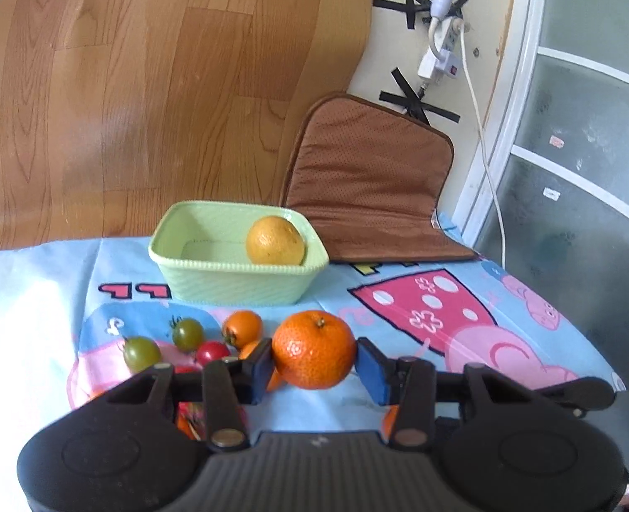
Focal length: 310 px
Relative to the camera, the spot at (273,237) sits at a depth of 316 mm.
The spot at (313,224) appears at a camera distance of 515 mm.
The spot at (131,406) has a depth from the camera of 63 mm.
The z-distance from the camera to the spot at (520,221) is 608 mm.
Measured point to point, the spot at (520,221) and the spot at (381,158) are 382 mm apart.
